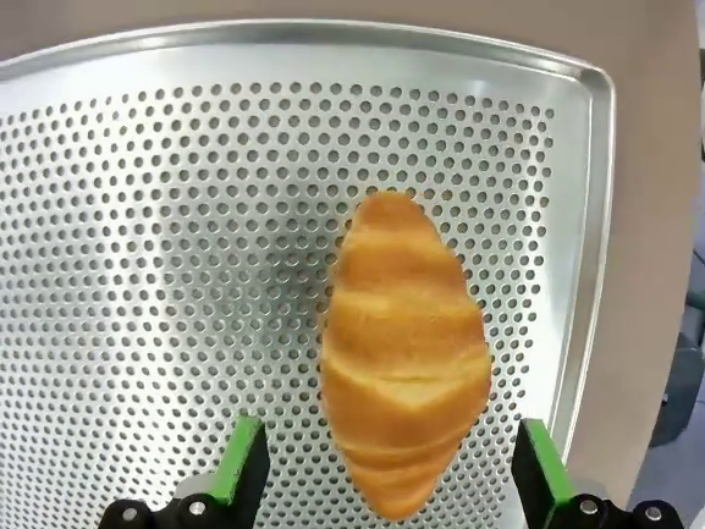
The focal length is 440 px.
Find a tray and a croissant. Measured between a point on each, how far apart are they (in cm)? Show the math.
Tray: at (159, 183), depth ≈ 15.9 cm
Croissant: at (403, 356), depth ≈ 15.0 cm
Offset across the image ≈ 11.9 cm
Depth offset = 15.9 - 15.0 = 0.9 cm
Total distance = sqrt(offset across the image^2 + depth offset^2) = sqrt(11.9^2 + 0.9^2) = 11.9 cm
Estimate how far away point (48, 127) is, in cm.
14.0
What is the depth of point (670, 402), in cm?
89.1
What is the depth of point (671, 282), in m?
0.23
